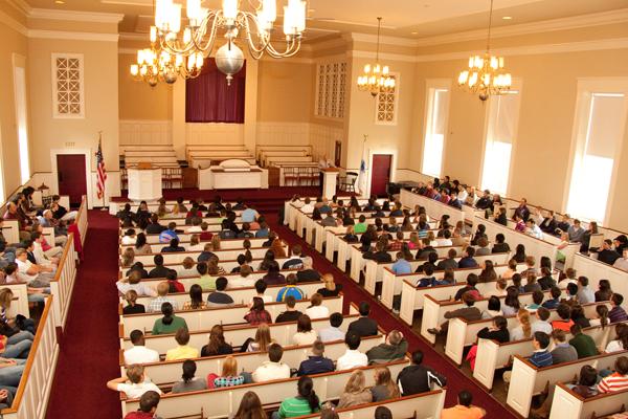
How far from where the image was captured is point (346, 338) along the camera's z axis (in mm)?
6391

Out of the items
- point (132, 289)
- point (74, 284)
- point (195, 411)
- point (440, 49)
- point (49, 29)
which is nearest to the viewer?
point (195, 411)

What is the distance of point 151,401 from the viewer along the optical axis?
4.79 m

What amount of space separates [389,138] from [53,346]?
15.7 meters

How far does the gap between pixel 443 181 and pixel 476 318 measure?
1130 cm

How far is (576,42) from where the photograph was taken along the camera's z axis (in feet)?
45.4

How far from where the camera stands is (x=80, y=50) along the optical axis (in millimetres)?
16609

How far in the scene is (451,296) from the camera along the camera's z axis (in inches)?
370

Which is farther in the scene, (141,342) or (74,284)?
(74,284)

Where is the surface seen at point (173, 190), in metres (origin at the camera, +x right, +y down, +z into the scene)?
(-5.29, -0.73, 20.05)

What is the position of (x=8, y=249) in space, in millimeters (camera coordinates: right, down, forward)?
(-5686, 751, 9938)

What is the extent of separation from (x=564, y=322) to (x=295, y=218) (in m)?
8.82

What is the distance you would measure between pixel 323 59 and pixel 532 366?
60.4 feet

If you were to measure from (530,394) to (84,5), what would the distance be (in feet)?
49.0

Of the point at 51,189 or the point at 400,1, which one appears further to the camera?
the point at 51,189

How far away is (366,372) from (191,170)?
1542 cm

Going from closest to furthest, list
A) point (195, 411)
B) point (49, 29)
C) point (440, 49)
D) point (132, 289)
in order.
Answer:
point (195, 411)
point (132, 289)
point (49, 29)
point (440, 49)

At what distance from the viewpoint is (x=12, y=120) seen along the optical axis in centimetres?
1389

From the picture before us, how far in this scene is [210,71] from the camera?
890 inches

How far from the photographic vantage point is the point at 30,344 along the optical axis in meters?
6.73

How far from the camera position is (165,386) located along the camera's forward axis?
634 centimetres

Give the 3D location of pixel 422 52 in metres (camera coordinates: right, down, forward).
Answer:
(4.15, -5.99, 20.41)
